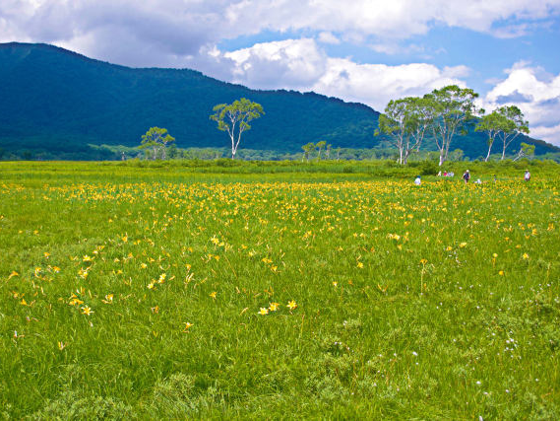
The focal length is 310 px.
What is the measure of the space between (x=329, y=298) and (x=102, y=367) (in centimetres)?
290

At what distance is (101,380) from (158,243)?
4.18 m

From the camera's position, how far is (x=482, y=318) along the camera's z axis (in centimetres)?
393

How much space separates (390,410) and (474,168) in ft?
212

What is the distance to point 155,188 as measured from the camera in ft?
57.9

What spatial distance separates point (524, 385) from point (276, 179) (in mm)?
34244

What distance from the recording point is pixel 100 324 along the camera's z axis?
3790 mm

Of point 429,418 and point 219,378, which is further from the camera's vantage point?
point 219,378

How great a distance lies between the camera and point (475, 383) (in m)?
2.85

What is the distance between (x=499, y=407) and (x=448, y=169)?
204 ft

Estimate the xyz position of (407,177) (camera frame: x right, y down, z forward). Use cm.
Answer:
(1835, -467, 4535)

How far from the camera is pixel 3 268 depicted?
594cm

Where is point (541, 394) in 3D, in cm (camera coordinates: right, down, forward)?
(219, 154, 268)

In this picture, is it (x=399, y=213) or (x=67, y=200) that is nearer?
(x=399, y=213)

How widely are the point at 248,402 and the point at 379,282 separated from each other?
294 cm

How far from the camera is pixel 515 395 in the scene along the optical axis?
2.68 meters

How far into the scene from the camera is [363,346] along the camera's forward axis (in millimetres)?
3430

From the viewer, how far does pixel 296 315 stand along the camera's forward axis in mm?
4033

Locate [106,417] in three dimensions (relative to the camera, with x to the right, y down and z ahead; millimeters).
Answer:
(-1497, 1782, 2625)

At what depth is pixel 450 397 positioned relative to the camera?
2.73 metres

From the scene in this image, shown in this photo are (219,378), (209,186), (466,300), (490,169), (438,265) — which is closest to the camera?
(219,378)

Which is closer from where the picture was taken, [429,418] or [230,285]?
[429,418]

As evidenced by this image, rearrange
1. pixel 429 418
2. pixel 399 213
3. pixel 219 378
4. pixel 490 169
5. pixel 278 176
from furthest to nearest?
1. pixel 490 169
2. pixel 278 176
3. pixel 399 213
4. pixel 219 378
5. pixel 429 418
